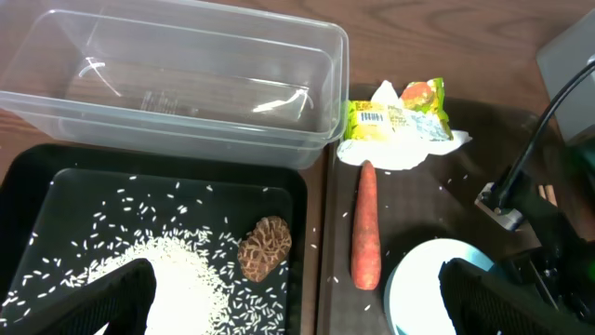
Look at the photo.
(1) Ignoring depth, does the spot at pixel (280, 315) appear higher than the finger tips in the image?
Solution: No.
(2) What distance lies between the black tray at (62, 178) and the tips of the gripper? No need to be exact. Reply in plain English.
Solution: Distance is 324 mm.
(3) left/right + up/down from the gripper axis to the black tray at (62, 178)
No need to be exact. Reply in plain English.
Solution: It's 244 mm to the left and 73 mm down in the gripper's frame.
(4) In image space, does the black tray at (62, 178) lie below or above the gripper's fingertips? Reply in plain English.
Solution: The black tray at (62, 178) appears above the gripper's fingertips in the picture.
